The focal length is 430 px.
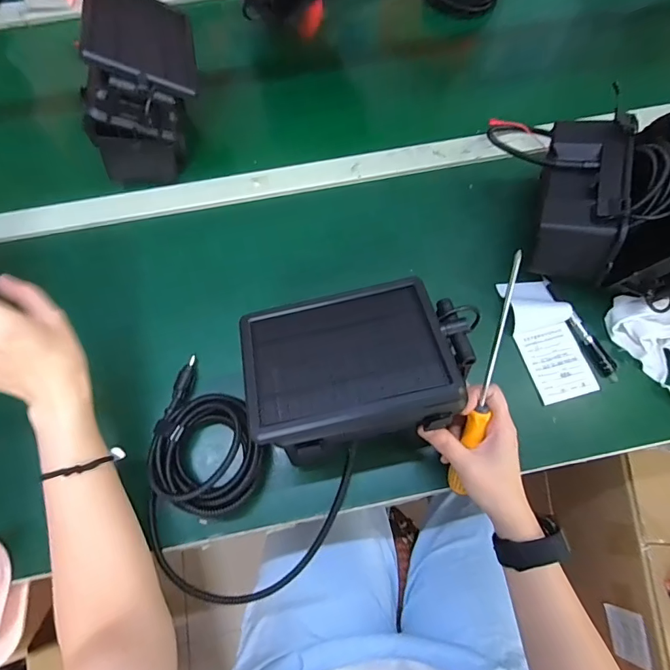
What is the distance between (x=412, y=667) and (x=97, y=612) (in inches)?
13.59

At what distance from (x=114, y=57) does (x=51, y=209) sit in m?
0.209

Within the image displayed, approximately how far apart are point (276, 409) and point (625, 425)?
1.523 feet

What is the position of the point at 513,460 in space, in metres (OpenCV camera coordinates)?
(0.166, 0.117, 0.402)

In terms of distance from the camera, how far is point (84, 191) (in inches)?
38.05

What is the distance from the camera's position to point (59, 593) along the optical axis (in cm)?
34.7

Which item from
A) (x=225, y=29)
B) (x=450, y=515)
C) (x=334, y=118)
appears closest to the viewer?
(x=450, y=515)

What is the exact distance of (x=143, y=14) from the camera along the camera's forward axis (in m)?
0.512

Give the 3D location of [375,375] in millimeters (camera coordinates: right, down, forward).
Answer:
(32, 32, 340)

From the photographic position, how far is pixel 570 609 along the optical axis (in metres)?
0.378

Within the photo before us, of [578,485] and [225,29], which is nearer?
[578,485]

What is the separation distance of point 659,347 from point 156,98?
611 millimetres

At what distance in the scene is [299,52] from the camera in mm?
735

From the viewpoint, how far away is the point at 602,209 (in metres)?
0.427

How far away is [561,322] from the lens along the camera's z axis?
499 millimetres

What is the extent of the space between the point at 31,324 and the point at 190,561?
879 mm

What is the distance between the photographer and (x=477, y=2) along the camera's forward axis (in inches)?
27.69

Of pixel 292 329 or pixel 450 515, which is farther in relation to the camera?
pixel 450 515

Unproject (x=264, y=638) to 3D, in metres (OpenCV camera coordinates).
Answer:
(-0.089, 0.381, 0.542)

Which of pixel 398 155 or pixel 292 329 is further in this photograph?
pixel 398 155

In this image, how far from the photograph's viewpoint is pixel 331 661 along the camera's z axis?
48.7cm

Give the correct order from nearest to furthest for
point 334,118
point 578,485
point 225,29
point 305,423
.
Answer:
1. point 305,423
2. point 578,485
3. point 334,118
4. point 225,29

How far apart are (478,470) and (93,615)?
33.4cm
